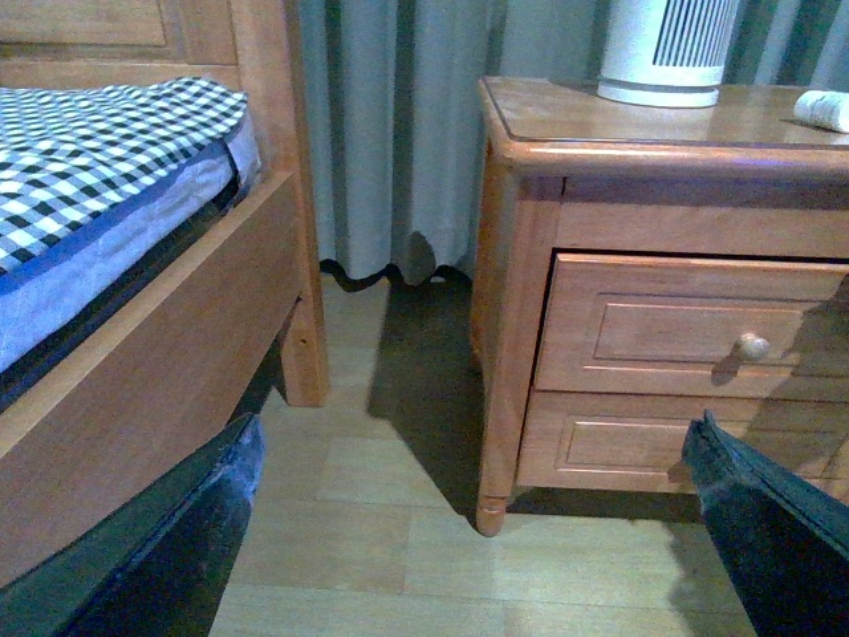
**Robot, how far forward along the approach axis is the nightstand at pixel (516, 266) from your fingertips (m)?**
Still 0.332 m.

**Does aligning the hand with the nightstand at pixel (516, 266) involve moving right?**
yep

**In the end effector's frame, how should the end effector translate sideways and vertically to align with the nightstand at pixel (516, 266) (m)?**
Move the gripper 0.069 m to the right and 0.109 m down.

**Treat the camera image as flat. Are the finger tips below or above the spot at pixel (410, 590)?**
The finger tips appear above the spot at pixel (410, 590) in the camera image.

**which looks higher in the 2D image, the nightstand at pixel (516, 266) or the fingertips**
The nightstand at pixel (516, 266) is higher in the 2D image.

